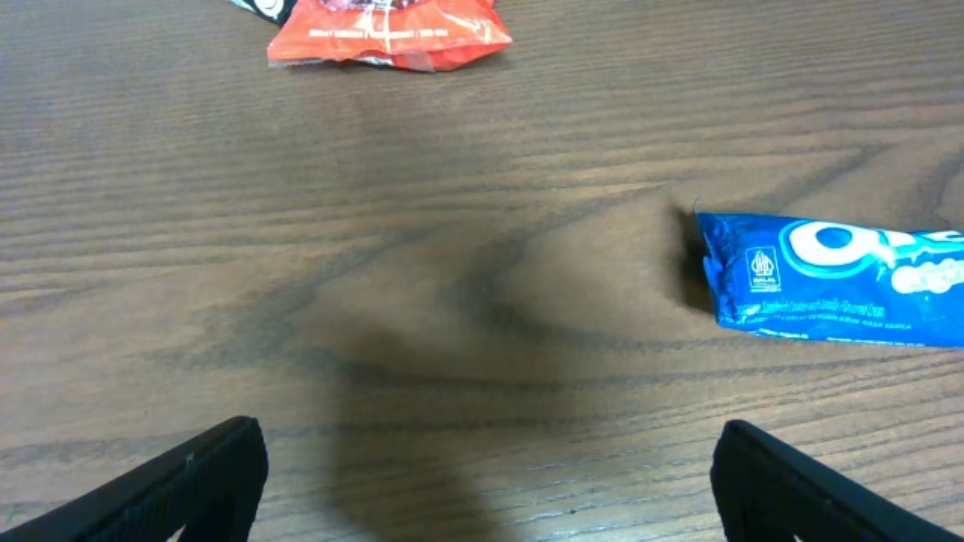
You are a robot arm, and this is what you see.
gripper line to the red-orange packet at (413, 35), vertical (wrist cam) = Up 71 mm
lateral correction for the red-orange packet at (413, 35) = Left
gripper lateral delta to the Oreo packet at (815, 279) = Right 115 mm
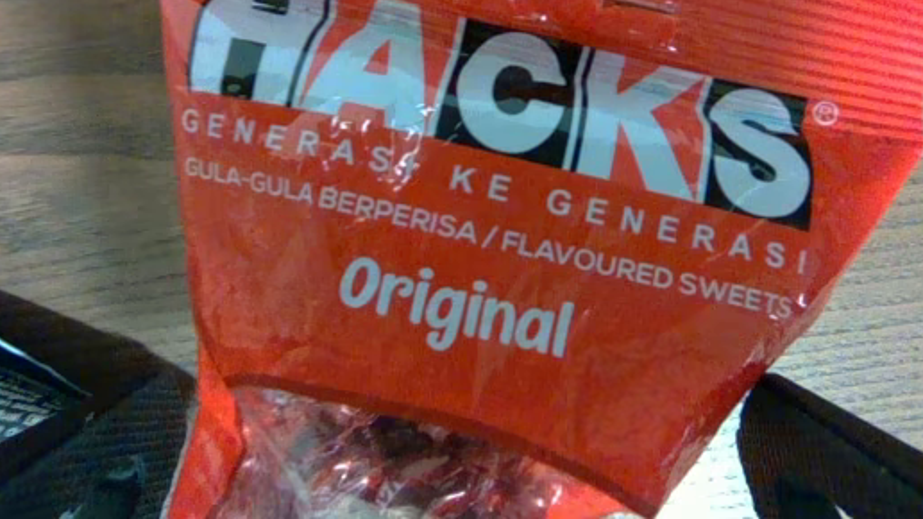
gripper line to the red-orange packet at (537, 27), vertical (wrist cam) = Up 58 mm
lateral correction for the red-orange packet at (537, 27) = Right
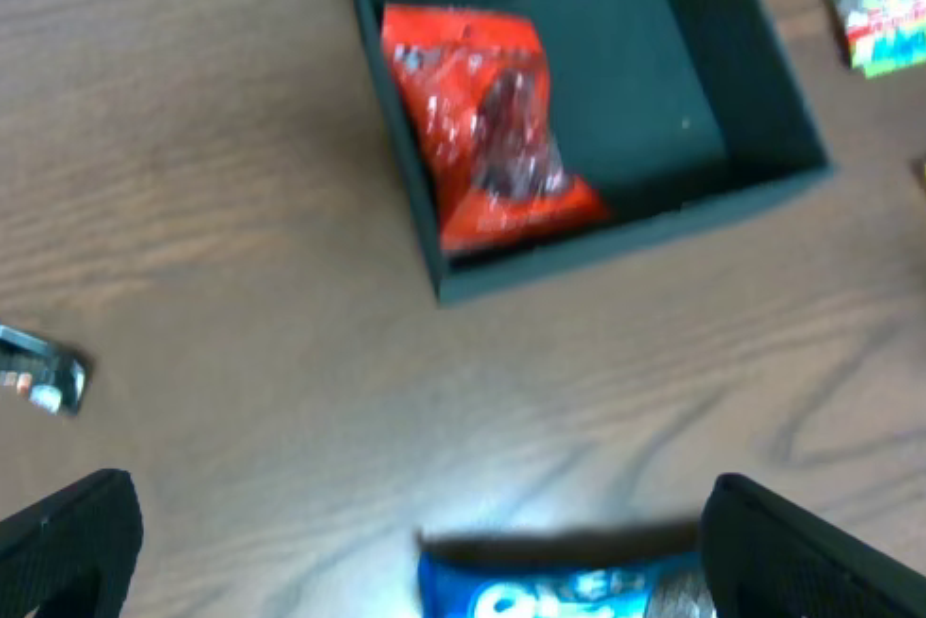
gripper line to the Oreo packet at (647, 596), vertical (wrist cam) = Down 190 mm
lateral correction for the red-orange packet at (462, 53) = Right
